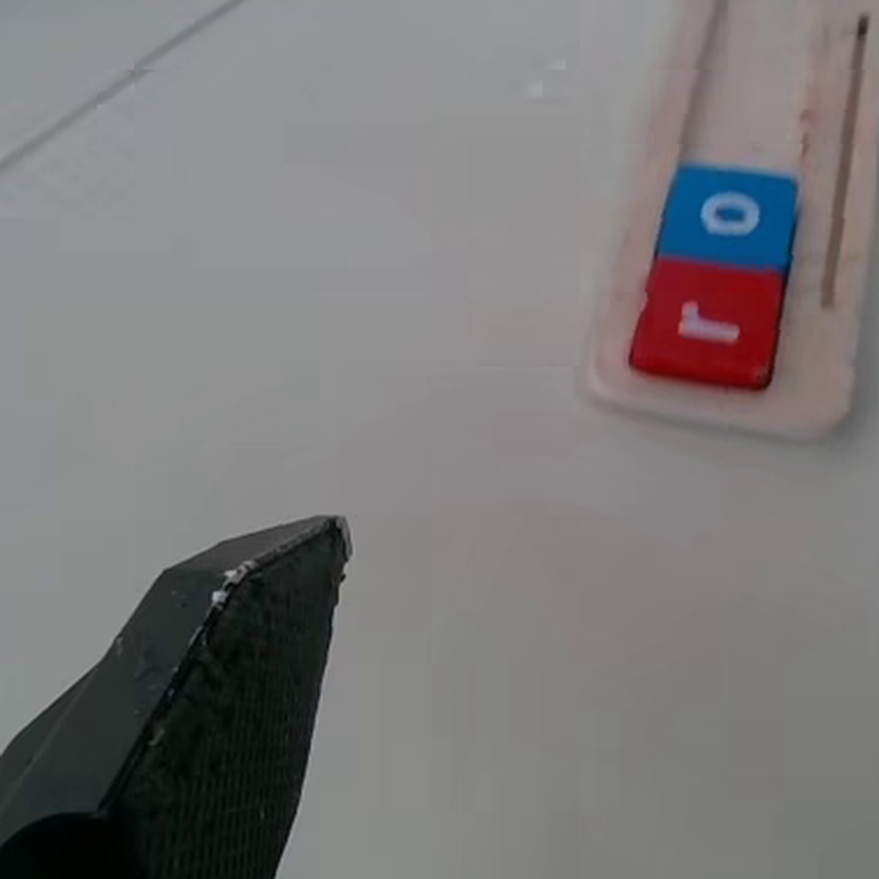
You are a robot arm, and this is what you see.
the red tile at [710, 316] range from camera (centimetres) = 21.4
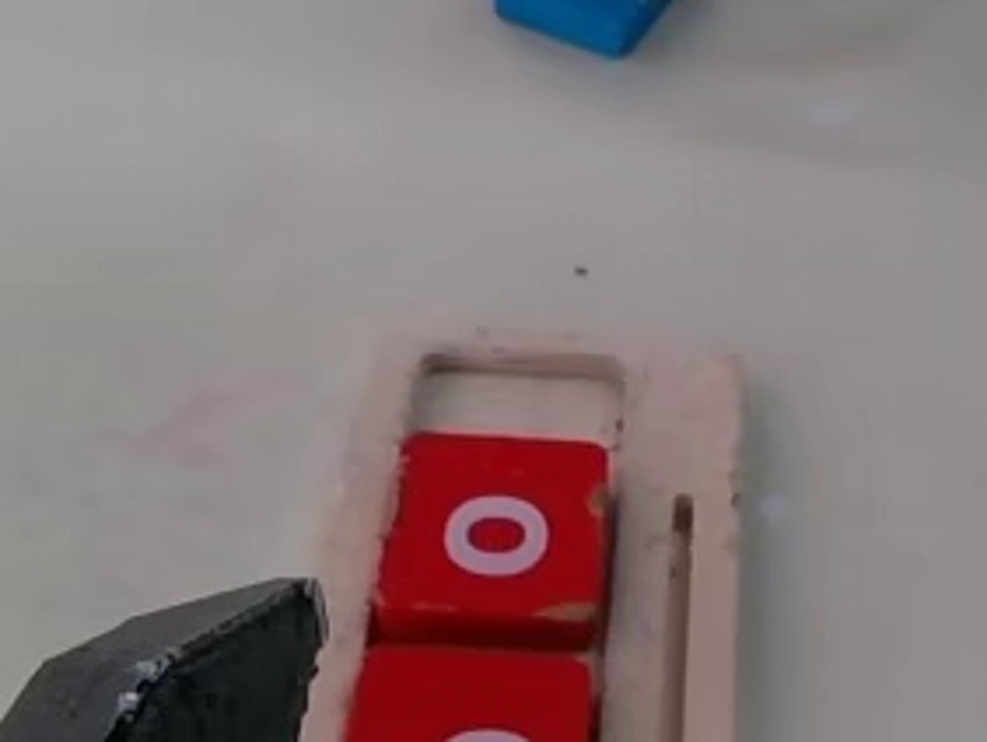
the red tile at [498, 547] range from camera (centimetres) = 19.2
